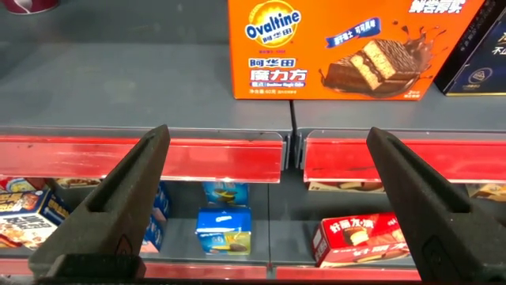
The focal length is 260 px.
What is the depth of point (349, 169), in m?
0.224
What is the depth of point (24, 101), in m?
0.246
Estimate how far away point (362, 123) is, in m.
0.220
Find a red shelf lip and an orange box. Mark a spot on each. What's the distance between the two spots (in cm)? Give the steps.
Red shelf lip: at (468, 161), depth ≈ 21.5 cm
Orange box: at (359, 50), depth ≈ 19.9 cm
Offset in the image plane ≈ 13.2 cm
Depth offset = 21.5 - 19.9 = 1.6 cm
Straight-line distance = sqrt(offset in the image plane^2 + depth offset^2) = sqrt(13.2^2 + 1.6^2) = 13.3 cm
